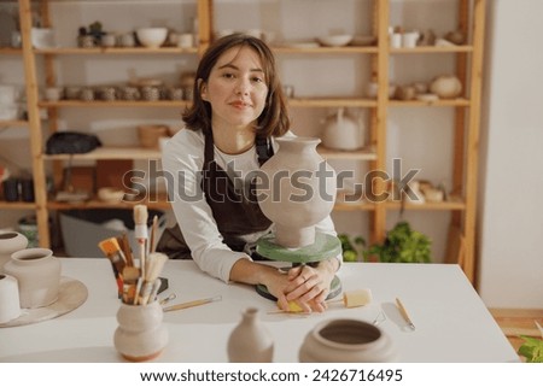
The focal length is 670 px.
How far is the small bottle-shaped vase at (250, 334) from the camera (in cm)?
107.5
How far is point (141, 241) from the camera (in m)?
1.28
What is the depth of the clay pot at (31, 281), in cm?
148.2
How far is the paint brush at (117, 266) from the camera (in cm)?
130.9
